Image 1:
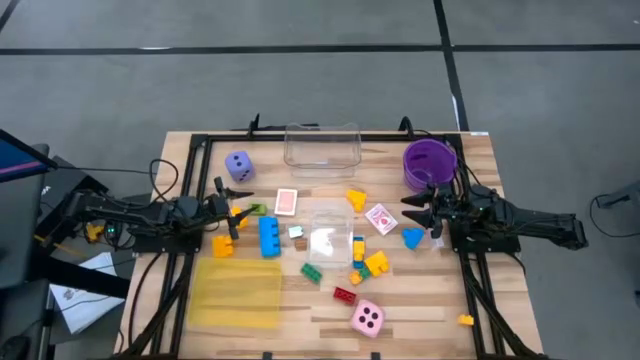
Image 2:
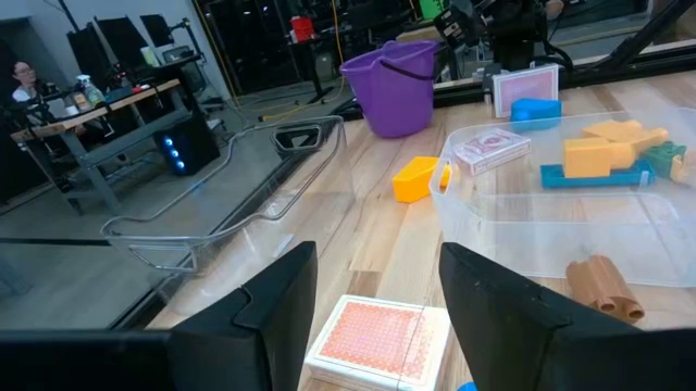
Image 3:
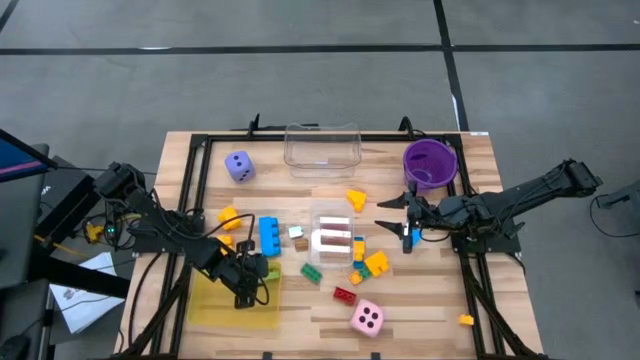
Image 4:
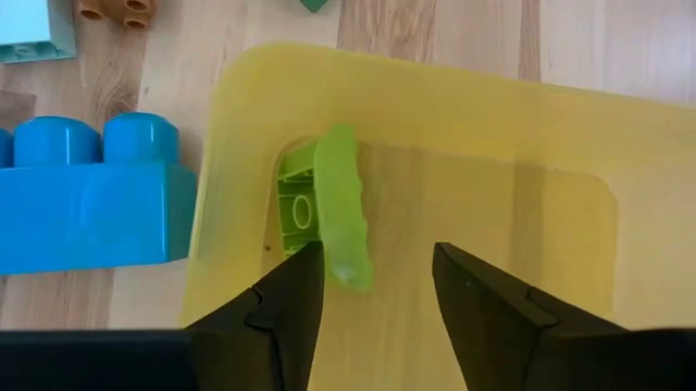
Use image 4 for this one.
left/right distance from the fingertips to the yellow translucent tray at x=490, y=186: 0.061 m right, more or less.
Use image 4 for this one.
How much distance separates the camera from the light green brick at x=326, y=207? Its depth is about 0.112 m.
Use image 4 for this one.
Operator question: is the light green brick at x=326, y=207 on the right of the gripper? No.
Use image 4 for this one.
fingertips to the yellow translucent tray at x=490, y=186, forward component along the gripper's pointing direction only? Around 0.073 m to go.
